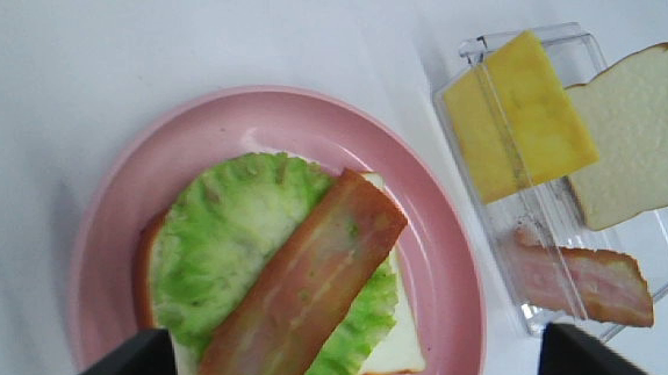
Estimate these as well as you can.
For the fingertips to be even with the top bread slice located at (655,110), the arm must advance 28 centimetres.
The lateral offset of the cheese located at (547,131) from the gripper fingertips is 11 centimetres right.
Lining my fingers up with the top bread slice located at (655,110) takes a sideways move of 20 centimetres right.
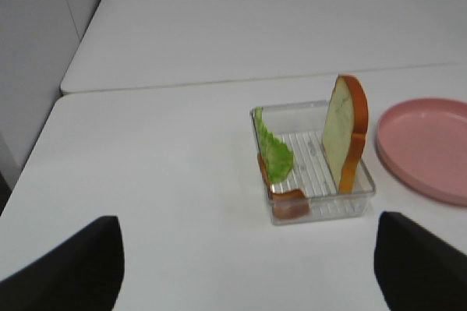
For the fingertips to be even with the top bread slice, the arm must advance 35 centimetres.
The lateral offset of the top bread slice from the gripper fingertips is 13 centimetres right.
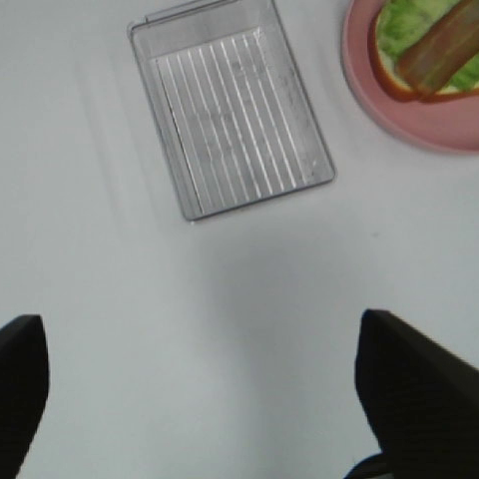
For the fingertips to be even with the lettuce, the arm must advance 38 centimetres.
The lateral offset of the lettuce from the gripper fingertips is 19 centimetres right.
